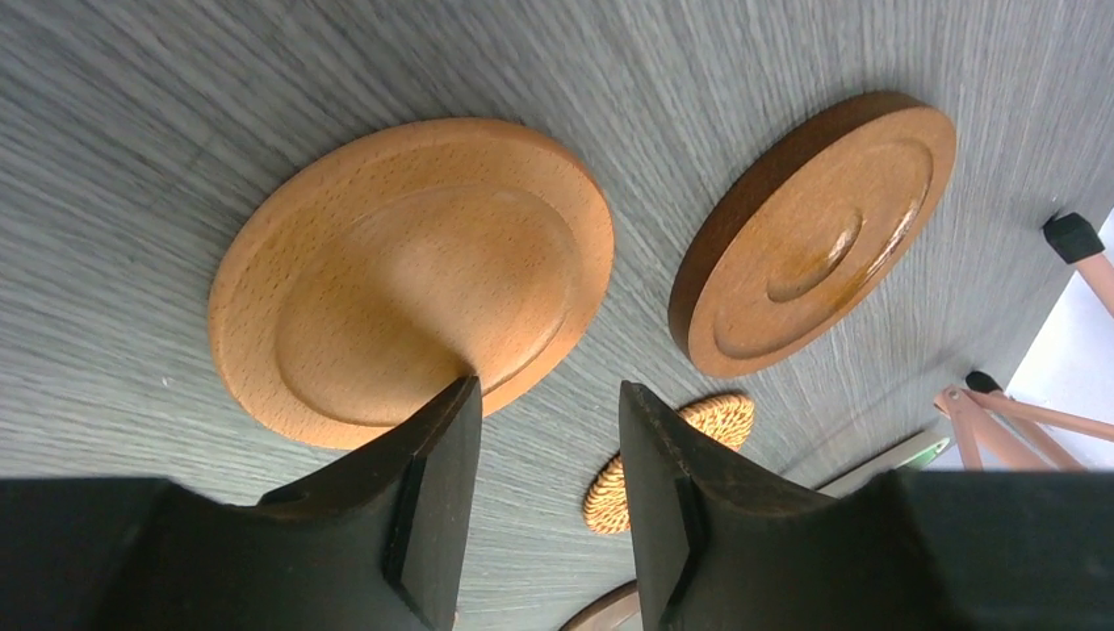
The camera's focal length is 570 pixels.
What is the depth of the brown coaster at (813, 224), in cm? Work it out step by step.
Physical span ~ 9.9 cm
Edge pixels: (686, 353), (931, 108)
Apparent span = sqrt((931 - 686)**2 + (353 - 108)**2) = 346 px
Depth = focal length * physical span / apparent span = 570 * 9.9 / 346 = 16.3 cm
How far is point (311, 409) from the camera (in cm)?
12.7
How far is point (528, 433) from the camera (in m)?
0.20
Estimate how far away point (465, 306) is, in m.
0.13
